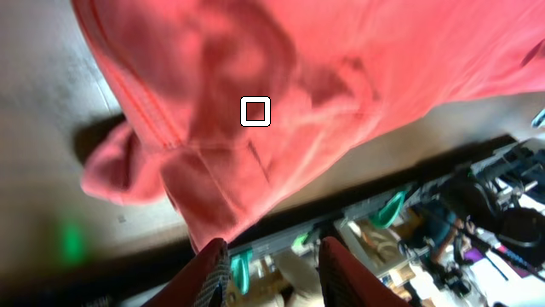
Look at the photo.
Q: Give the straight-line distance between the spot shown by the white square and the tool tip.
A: 2.8 in
